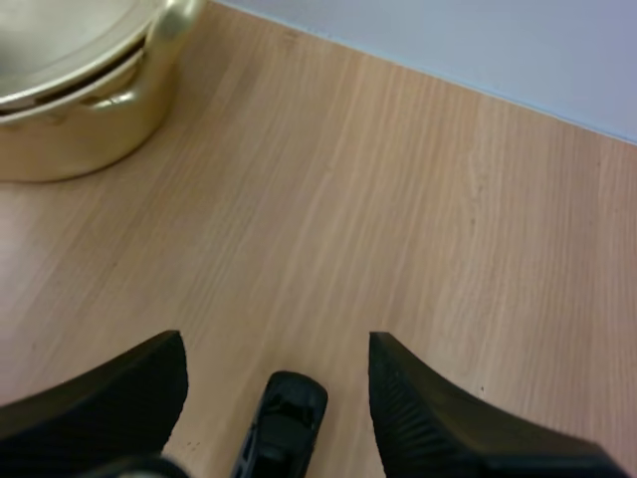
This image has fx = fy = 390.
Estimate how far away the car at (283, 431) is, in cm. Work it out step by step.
Actual span ≈ 2.6 cm
Opposite edges: (254, 421), (315, 443)
Span in the image = √((315 − 254)² + (443 − 421)²) = 65 px
Depth = focal length × actual span / span in the image = 390 × 2.6 / 65 = 15.6 cm
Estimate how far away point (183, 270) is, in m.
0.189
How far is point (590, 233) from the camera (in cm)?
22.2
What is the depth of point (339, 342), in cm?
18.5
